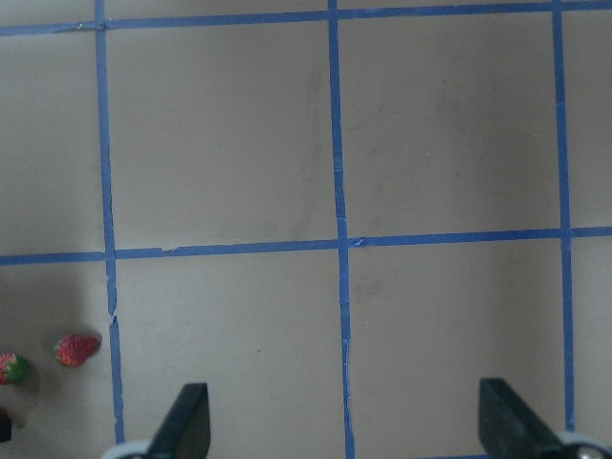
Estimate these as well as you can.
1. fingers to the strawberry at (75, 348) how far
I'd put it at 37.4 cm.
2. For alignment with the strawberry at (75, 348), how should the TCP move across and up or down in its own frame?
It's 24.6 cm to the left and 8.7 cm down.
